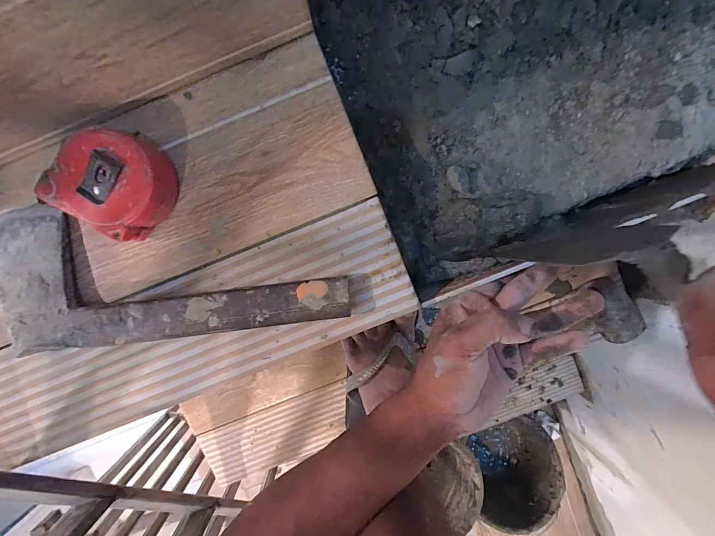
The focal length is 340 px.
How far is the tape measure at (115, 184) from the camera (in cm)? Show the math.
Opposite edges: (58, 151), (173, 209)
True span ≈ 9.8 cm
Apparent span = √((173 - 58)² + (209 - 151)²) = 129 px
Distance from the camera = focal length × true span / apparent span = 340 × 9.8 / 129 = 25.8 cm
